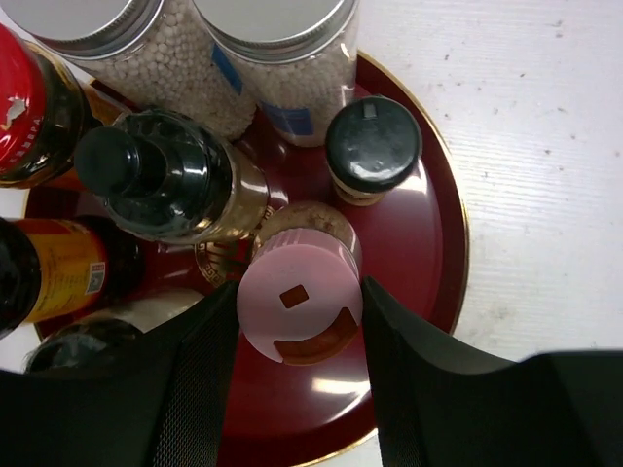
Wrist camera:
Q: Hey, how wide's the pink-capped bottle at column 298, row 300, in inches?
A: 1.7 in
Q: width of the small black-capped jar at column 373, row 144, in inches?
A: 1.7 in
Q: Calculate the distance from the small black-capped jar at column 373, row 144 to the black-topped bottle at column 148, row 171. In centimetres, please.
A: 8.9 cm
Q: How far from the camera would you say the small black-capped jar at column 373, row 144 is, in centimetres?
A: 16.0 cm
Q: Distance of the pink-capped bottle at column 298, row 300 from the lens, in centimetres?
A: 13.9 cm
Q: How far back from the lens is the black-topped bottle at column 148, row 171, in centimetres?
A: 14.1 cm
